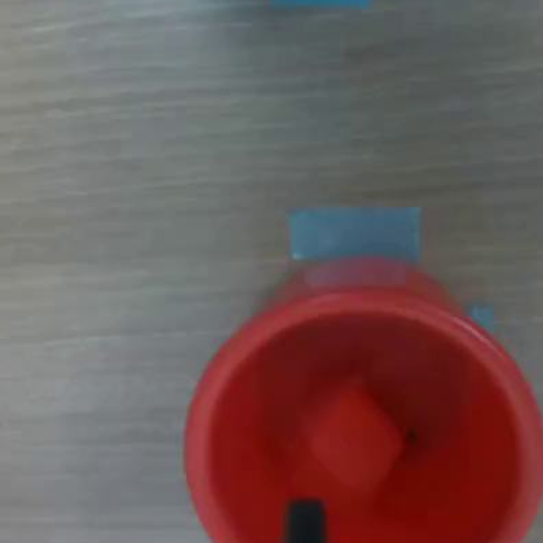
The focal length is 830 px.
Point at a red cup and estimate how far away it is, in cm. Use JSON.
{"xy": [215, 432], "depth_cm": 22.9}
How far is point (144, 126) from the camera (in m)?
0.28
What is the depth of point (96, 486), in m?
0.31
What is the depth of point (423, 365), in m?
0.28
